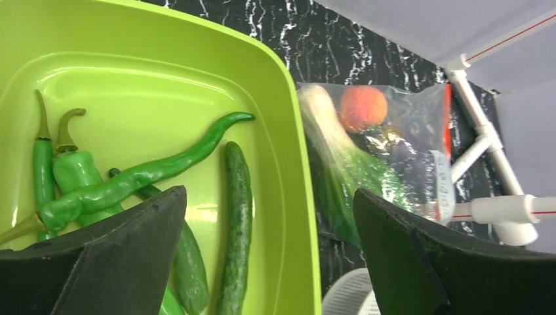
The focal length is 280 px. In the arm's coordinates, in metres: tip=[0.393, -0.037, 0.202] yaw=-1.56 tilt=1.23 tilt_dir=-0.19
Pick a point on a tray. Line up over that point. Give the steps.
Tray: at (288, 131)
Where the gripper would land: (186, 220)
Offset right in the image ~ 0.091 m
Offset up in the image ~ 0.098 m
Image right, in the arm's axes = (cos(yaw), sin(yaw)) = (cos(-1.56), sin(-1.56)) = (0.011, -1.000)
Image up, in the arm's axes = (-sin(yaw), cos(yaw)) = (1.000, 0.011)
Move = offset right * image right + offset up * image up = 0.091 * (0.011, -1.000) + 0.098 * (1.000, 0.011) = (0.099, -0.090) m
New position = tip + move = (0.393, -0.037) + (0.099, -0.090) = (0.492, -0.127) m
Length of the move = sqrt(0.099**2 + (-0.090)**2) = 0.134 m
Lined up before the move (within 0.02 m)? 0.134 >= 0.02, so no
